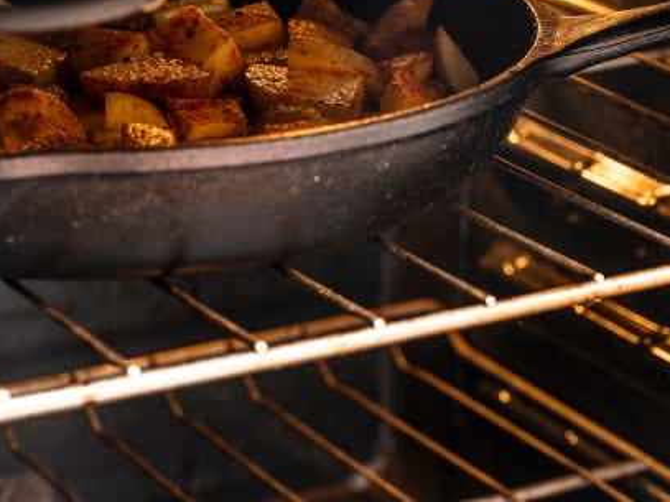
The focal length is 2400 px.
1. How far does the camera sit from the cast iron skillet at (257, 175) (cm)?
Maybe 67.5 centimetres.
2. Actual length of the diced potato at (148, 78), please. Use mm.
41 millimetres, roughly.
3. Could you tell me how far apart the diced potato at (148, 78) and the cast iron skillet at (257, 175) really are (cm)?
Roughly 10.1 centimetres in a straight line.
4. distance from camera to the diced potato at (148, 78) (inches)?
I'd say 30.1 inches.
